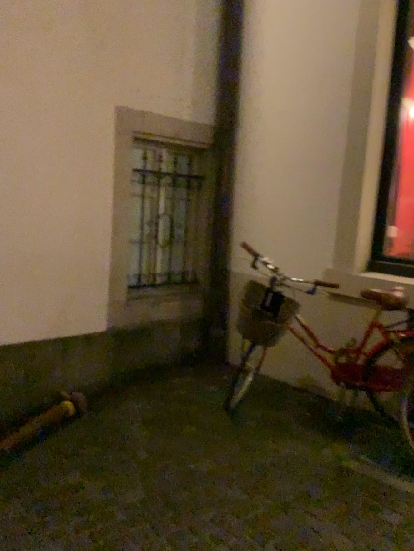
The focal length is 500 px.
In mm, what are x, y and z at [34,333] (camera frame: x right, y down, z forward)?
(-1124, 378, 3276)

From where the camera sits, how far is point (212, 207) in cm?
416

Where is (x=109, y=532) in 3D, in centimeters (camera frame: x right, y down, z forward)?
(-41, 108, 212)

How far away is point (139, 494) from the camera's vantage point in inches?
93.8

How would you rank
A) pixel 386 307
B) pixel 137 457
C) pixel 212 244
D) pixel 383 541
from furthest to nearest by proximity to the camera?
pixel 212 244
pixel 386 307
pixel 137 457
pixel 383 541

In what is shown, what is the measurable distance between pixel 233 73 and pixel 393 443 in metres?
2.90

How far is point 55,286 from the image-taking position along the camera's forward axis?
3313mm

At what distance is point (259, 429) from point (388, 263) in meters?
1.37

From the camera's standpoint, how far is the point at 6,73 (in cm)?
288

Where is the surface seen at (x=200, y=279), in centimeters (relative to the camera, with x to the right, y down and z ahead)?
(-5, 3, 422)

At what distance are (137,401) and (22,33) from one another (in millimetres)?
2431

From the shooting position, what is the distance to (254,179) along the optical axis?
3892 mm

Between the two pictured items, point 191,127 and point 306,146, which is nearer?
point 306,146

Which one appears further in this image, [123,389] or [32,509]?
[123,389]

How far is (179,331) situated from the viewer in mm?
4102

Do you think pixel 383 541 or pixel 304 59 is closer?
pixel 383 541

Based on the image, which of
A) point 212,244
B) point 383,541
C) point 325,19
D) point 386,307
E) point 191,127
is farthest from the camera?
point 212,244

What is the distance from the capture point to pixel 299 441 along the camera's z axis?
9.43 feet

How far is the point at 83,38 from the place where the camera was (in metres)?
3.15

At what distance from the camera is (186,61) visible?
12.3ft

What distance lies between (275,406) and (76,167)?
2043mm

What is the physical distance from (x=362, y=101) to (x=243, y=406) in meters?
2.10

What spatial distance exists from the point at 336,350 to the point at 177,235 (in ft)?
5.54
